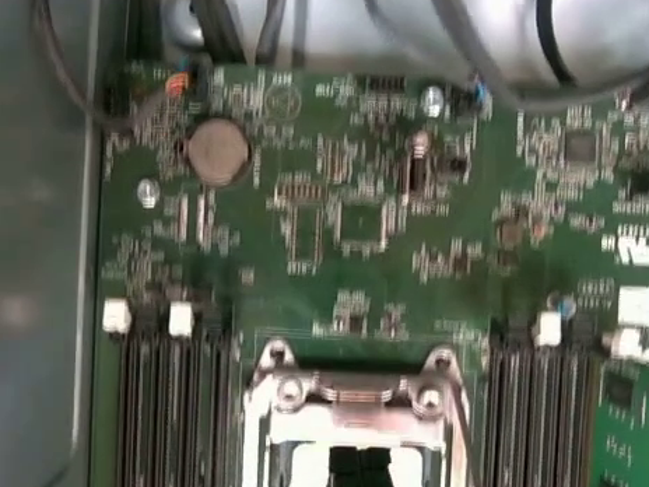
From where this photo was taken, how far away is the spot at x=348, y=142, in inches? 7.4 in
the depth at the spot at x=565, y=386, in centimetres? 18.4 cm
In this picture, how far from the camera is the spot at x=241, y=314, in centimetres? 18.8 cm
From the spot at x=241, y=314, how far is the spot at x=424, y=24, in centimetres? 12.3 cm
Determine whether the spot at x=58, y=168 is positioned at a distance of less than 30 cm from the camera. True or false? True
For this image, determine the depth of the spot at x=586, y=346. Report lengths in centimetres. 18.1 cm
